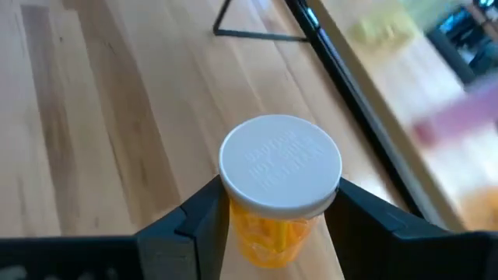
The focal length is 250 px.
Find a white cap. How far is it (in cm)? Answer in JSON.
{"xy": [281, 166], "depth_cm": 8.6}
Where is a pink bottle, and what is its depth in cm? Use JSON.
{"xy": [438, 127], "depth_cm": 18.2}
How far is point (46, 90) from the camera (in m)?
0.215
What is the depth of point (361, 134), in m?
0.419
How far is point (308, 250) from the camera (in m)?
0.268
